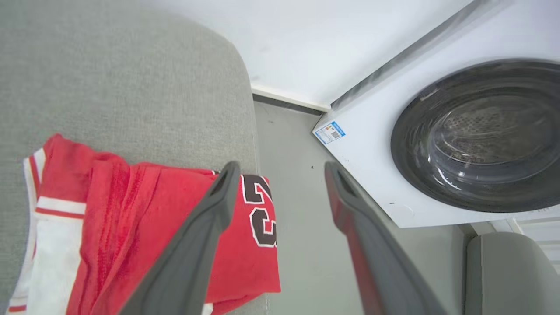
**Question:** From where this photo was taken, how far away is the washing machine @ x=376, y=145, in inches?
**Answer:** 29.8in

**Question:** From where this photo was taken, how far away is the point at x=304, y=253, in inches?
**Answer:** 25.9in

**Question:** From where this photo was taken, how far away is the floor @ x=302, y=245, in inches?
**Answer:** 26.6in

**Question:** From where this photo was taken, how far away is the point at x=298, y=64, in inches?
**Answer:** 25.9in

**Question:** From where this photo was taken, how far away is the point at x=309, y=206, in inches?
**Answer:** 30.1in

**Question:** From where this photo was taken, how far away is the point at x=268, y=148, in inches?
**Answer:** 29.6in

